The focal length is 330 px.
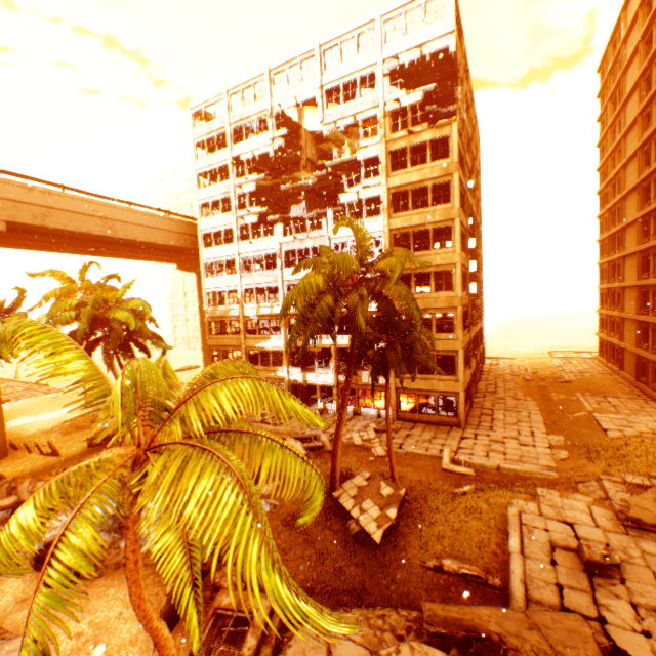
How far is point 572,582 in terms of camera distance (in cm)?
949

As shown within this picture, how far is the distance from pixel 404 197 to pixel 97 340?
2695 centimetres

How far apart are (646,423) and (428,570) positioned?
68.7 ft

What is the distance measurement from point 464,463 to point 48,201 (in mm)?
34306

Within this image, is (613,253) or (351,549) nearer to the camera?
(351,549)

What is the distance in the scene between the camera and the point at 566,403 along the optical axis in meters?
26.8

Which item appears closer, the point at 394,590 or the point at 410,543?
the point at 394,590

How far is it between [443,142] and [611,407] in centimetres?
2395

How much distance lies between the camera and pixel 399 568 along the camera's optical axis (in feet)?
37.7

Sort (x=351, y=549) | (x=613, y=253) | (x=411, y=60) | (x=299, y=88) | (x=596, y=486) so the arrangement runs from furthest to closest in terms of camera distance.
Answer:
(x=613, y=253)
(x=299, y=88)
(x=411, y=60)
(x=596, y=486)
(x=351, y=549)

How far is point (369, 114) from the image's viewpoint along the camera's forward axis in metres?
24.7

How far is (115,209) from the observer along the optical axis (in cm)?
2925

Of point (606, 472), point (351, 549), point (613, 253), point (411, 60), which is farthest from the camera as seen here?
point (613, 253)

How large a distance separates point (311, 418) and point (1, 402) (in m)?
32.5

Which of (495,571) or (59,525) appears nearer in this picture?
(495,571)

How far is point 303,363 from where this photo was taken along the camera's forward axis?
34.6m

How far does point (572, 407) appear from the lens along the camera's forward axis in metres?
25.6

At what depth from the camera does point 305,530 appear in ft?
44.1

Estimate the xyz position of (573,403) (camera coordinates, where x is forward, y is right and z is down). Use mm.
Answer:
(26641, 19939, 6119)

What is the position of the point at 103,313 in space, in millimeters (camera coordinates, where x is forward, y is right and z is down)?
(24578, -16859, -1114)

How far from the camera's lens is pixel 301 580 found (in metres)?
11.1

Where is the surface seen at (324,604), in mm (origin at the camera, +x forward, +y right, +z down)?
(10258, -112, 8639)

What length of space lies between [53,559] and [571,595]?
12345 millimetres
